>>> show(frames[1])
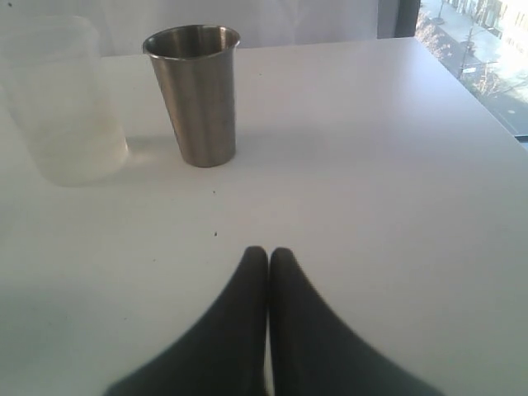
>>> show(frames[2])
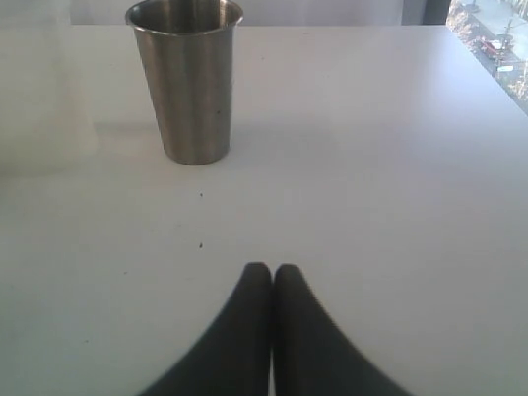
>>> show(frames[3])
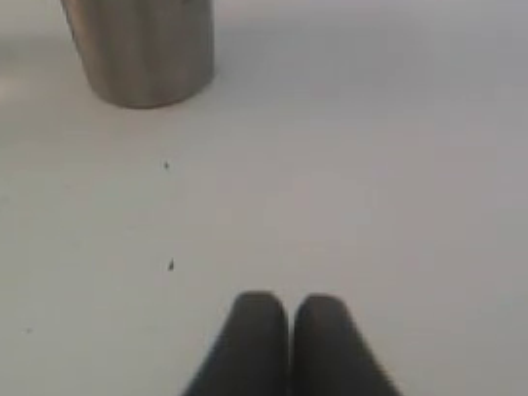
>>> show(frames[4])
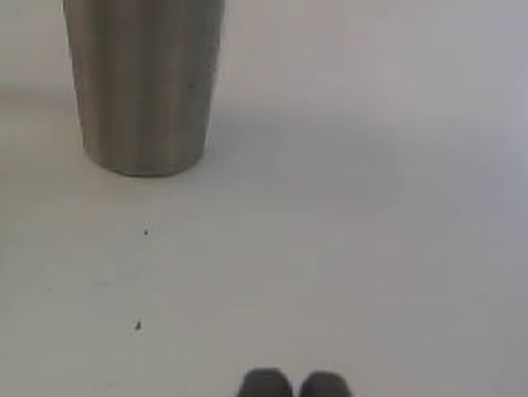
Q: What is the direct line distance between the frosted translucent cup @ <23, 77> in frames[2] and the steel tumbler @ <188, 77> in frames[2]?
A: approx. 12.2 centimeters
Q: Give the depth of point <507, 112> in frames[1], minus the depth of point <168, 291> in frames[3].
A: 137.4 centimeters
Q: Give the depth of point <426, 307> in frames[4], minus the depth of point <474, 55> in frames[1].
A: -146.9 centimeters
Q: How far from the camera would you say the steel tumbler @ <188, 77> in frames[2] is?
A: approx. 36.5 centimeters
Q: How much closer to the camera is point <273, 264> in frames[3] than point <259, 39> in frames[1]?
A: 39.4 centimeters
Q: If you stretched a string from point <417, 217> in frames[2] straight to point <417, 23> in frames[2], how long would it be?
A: approx. 55.4 centimeters
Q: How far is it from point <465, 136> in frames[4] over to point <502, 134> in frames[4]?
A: approx. 2.2 centimeters
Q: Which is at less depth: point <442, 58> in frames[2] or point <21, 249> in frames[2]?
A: point <21, 249> in frames[2]
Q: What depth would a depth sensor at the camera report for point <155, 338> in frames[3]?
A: approx. 32.5 centimeters
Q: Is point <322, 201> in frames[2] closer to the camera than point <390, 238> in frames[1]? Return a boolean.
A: false
